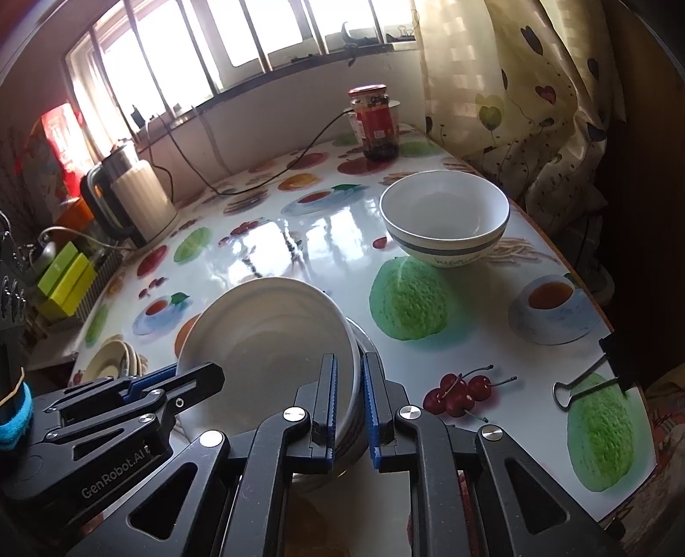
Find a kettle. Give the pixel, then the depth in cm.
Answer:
(131,199), 40.2 cm

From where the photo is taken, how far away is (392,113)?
40.0cm

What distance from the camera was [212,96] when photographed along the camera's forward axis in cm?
49.6

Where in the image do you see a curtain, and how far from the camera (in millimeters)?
(518, 104), 359 millimeters

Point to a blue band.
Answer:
(452, 251)

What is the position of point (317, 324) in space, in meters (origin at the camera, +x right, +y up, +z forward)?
(-0.014, -0.027, 0.152)

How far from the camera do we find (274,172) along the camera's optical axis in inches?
21.27

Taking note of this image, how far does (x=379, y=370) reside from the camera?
0.334 ft

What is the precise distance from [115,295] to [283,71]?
0.613 meters

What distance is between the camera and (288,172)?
1.672 feet

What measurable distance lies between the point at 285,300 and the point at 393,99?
0.611 m

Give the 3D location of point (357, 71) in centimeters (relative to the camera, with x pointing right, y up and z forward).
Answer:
(3.3, 48.7, 48.8)

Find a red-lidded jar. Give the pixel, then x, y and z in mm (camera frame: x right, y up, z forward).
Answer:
[375,122], at (53, 257, 384)

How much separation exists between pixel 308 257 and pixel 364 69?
51.5 cm

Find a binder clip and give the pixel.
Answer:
(620, 364)

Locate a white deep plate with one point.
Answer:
[266,343]

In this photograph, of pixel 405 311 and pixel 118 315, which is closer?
pixel 405 311

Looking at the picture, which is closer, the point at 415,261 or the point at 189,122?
the point at 415,261

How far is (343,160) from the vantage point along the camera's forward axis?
0.477 metres

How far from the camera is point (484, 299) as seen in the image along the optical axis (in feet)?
0.647

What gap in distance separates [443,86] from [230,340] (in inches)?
22.66

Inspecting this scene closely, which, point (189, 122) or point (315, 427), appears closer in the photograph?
point (315, 427)

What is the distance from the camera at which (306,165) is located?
20.18 inches
